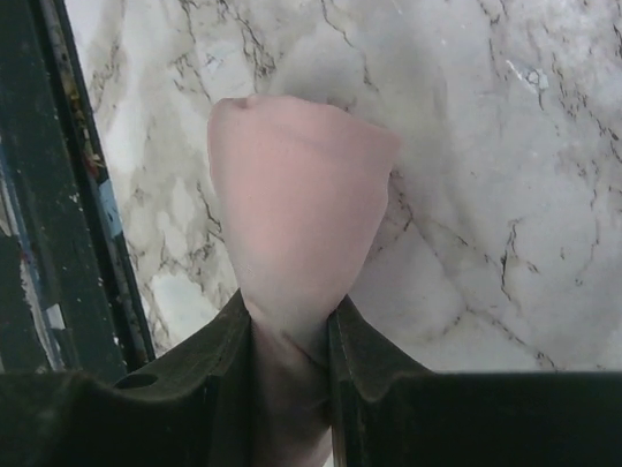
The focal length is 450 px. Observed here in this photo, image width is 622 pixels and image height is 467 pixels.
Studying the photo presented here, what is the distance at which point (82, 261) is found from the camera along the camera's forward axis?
276mm

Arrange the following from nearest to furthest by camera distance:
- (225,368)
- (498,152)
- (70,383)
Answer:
(70,383) → (225,368) → (498,152)

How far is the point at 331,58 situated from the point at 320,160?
0.099 metres

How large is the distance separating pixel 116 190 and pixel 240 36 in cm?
11.1

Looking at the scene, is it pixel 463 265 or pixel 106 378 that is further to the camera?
pixel 106 378

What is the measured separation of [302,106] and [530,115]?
0.309 ft

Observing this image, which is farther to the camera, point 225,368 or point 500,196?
point 500,196

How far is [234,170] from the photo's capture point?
0.114m

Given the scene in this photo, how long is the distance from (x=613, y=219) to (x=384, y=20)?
0.360 ft

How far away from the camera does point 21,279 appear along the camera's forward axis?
0.982 feet

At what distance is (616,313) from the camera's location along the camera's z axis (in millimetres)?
152

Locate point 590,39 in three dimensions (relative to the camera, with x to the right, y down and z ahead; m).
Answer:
(0.091, -0.063, 0.145)

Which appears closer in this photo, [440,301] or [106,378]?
[440,301]

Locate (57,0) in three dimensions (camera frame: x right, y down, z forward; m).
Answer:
(-0.145, -0.133, 0.257)

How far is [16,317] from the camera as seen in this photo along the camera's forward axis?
0.307m

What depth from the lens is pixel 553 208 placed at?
157mm

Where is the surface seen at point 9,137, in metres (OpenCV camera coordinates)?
(-0.194, -0.062, 0.290)

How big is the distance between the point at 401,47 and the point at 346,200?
0.096m

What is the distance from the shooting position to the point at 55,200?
0.915 feet

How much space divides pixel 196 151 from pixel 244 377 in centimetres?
14.5

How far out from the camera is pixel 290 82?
19.6 centimetres

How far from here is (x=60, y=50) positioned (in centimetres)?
26.4

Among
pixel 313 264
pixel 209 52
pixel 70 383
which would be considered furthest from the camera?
pixel 209 52
